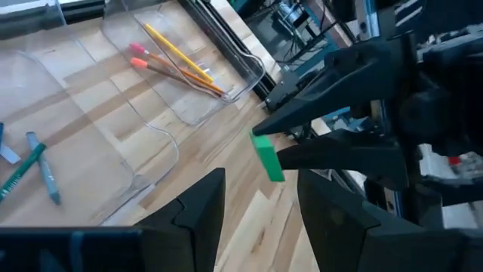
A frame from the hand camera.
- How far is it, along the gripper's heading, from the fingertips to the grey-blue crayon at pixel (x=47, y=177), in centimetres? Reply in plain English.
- For the fingertips to be even with the grey-blue crayon at pixel (x=47, y=177), the arm must advance 14.2 centimetres.
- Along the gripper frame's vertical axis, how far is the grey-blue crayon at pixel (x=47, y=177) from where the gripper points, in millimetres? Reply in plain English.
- The up/down offset of the grey-blue crayon at pixel (x=47, y=177) from the tool axis, in the end effector's frame, is 79 millimetres down.
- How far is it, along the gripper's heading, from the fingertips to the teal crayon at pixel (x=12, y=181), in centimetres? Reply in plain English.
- For the fingertips to be even with the teal crayon at pixel (x=12, y=181), the arm must advance 12.3 centimetres.
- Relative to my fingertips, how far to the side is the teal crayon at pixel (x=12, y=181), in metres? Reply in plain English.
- The horizontal offset in the image from the tool tip to the teal crayon at pixel (x=12, y=181) is 0.250 metres to the left.
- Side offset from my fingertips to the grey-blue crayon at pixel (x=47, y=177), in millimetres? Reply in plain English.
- The arm's lateral step to align the jaws with the grey-blue crayon at pixel (x=47, y=177) is 229 millimetres to the left.
